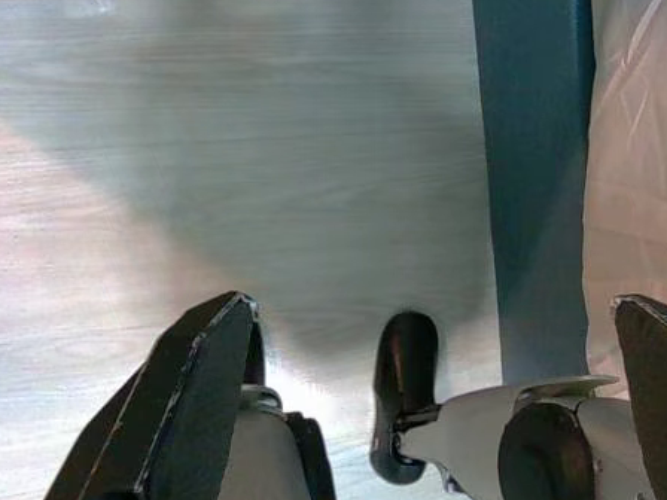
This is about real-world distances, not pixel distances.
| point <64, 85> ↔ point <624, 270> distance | 0.544 m |
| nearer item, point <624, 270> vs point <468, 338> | point <624, 270> |
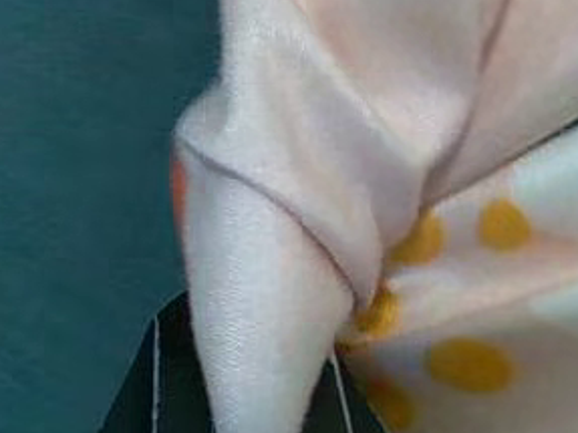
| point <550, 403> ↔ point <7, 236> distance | 0.076 m |
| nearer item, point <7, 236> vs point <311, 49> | point <311, 49> |
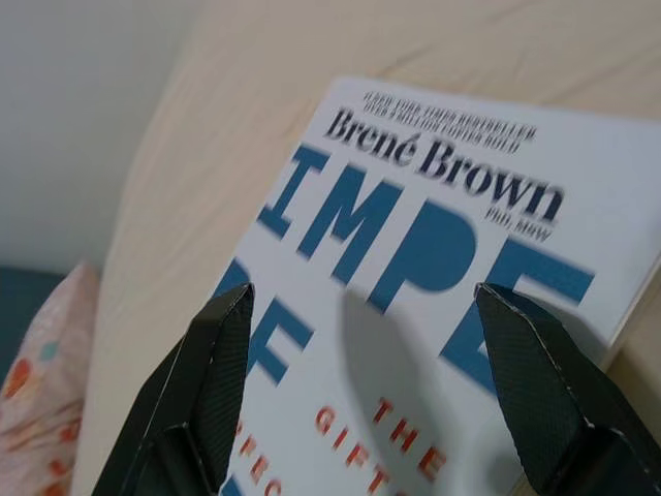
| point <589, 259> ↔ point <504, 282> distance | 0.020 m |
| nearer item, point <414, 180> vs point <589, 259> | point <589, 259> |
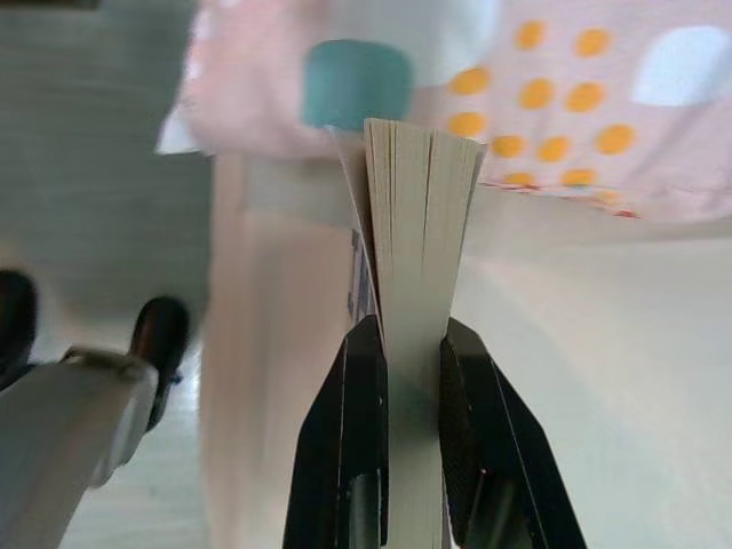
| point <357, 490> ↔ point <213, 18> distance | 0.204 m |
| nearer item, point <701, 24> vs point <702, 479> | point <701, 24> |
